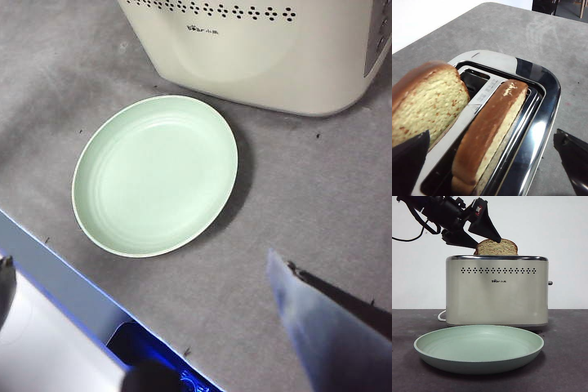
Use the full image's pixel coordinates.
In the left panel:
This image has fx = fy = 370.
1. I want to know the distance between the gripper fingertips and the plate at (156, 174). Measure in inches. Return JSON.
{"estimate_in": 11.8}
